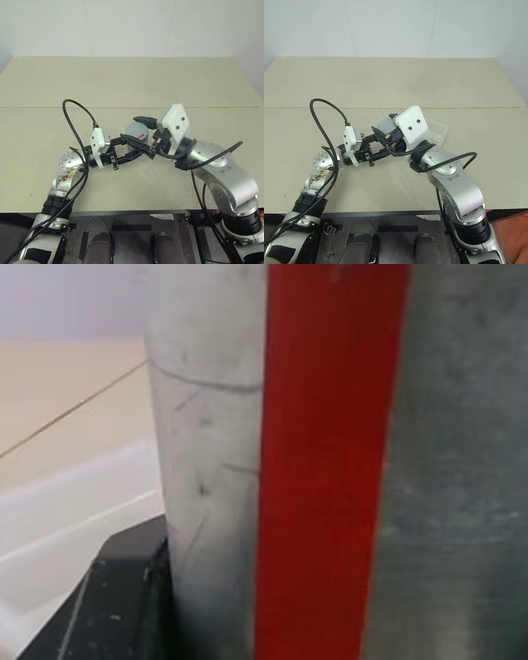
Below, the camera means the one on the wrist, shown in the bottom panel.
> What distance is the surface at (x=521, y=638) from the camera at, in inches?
approximately 2.7 in
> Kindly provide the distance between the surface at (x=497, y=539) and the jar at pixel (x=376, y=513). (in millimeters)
approximately 11 mm
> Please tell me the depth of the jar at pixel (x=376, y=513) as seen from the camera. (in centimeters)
approximately 5.9 cm
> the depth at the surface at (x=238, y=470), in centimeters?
approximately 6.1 cm
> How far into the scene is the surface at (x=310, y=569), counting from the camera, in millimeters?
approximately 62 mm
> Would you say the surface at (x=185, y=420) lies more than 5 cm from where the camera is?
yes
